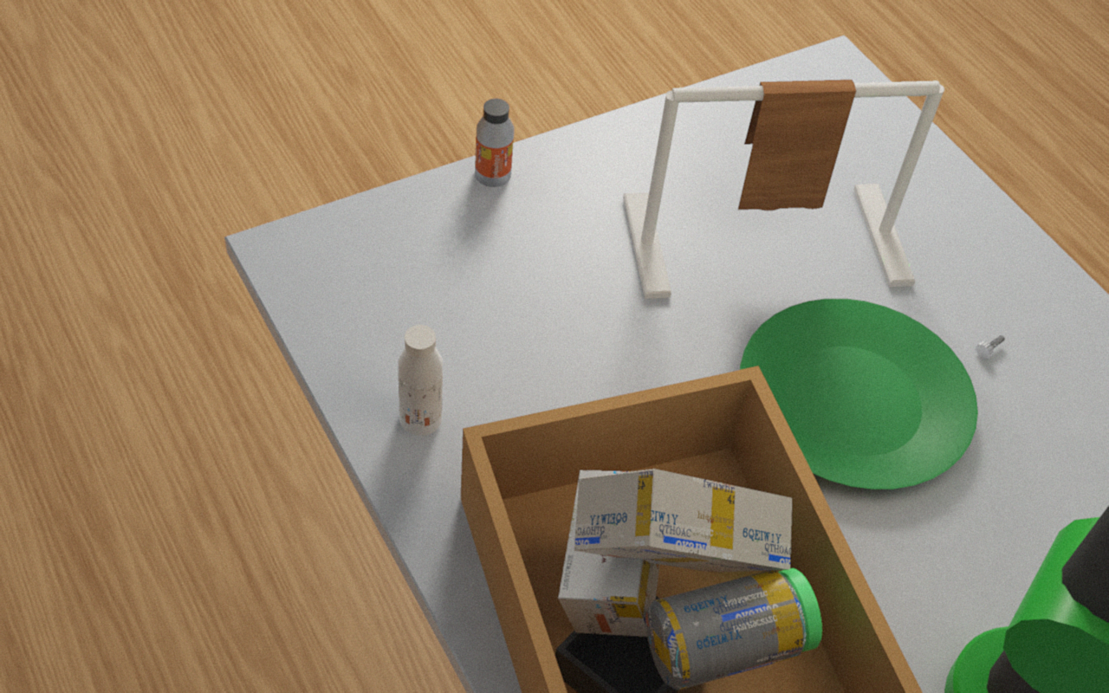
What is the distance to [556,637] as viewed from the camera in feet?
4.248

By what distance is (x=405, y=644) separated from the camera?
6.672 feet

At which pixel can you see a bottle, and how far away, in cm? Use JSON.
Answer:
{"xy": [494, 145], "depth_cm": 161.4}

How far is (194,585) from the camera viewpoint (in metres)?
2.069

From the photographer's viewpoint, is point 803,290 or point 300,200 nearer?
point 803,290

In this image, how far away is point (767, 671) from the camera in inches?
50.70

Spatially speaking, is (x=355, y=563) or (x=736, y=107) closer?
(x=736, y=107)

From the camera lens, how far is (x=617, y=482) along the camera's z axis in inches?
45.27

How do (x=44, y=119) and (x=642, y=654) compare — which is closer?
(x=642, y=654)

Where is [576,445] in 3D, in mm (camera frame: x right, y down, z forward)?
(21, 96, 1351)

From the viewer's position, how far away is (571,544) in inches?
48.04

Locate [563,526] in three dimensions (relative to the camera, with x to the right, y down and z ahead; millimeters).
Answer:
(9, 177, 1371)

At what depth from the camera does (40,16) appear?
2.862 m

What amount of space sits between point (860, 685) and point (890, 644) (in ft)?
0.254

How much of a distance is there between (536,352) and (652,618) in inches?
16.16

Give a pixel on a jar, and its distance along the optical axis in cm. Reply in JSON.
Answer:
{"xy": [732, 627], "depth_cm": 115.9}

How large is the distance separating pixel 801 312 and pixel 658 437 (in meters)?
0.270

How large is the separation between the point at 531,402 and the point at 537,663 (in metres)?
0.371

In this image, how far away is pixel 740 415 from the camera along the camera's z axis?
1.400 m
